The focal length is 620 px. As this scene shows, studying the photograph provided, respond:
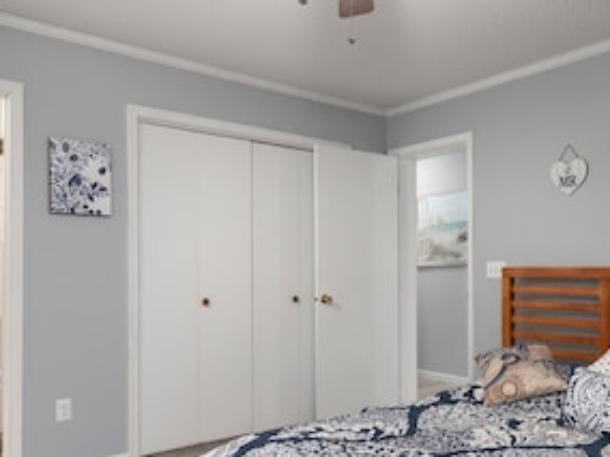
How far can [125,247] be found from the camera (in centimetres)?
388

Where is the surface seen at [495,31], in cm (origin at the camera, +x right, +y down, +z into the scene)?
(107, -110, 339)

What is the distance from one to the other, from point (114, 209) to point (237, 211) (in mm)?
841

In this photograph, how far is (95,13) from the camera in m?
3.48

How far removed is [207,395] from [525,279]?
7.32ft

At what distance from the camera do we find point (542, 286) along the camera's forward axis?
3724 millimetres

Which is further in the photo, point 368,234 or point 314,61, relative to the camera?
point 368,234

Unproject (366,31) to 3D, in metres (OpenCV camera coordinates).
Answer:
(0.36, -1.08, 3.47)

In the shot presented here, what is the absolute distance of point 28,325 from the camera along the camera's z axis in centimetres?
353

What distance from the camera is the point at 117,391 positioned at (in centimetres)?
377

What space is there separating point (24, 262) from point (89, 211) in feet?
1.43

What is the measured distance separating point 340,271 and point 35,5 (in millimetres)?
2454

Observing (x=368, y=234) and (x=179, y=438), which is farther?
(x=368, y=234)

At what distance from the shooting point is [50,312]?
3.60 meters

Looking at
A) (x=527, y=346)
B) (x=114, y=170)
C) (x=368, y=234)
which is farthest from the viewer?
(x=368, y=234)

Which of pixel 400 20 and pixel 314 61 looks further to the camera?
pixel 314 61

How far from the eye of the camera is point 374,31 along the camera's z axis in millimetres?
3468

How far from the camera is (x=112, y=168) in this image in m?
3.85

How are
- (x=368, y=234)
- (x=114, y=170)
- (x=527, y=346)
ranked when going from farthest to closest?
(x=368, y=234), (x=114, y=170), (x=527, y=346)

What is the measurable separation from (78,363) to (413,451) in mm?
2247

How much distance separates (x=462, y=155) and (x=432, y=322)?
1753 mm

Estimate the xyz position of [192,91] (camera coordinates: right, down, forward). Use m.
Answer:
(-0.69, -0.87, 4.19)

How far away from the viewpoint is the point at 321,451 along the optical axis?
84.8 inches
